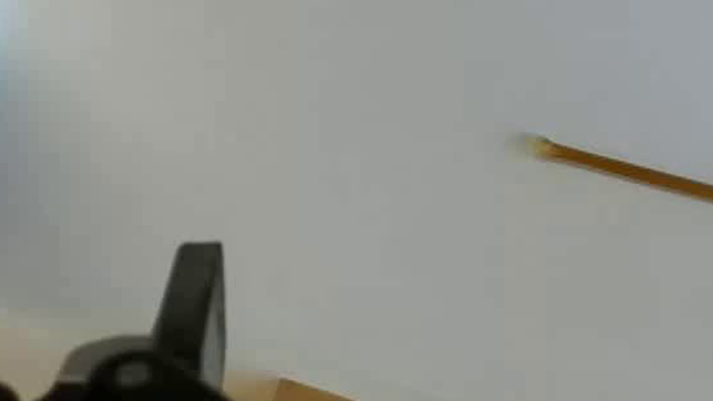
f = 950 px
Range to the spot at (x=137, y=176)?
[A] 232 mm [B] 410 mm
B
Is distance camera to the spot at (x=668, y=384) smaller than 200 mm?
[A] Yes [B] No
B
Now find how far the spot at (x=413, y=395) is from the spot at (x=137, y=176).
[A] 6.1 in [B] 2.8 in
A
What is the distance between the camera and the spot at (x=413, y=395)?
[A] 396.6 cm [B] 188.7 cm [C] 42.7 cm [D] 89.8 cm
C
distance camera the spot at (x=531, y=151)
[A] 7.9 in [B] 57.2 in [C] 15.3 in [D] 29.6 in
C
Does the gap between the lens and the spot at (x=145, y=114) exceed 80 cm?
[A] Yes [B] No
B
